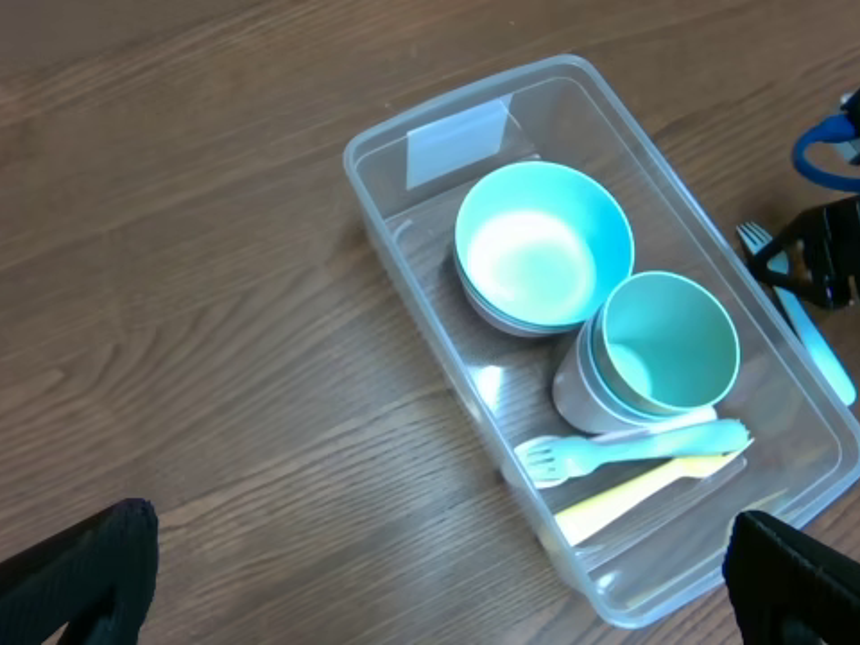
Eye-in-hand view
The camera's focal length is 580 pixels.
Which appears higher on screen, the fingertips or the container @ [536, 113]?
The container @ [536, 113] is higher in the image.
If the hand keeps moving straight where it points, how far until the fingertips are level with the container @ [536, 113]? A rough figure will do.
Looks like 38 cm.
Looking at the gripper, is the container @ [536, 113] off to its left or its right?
Confirmed: right.
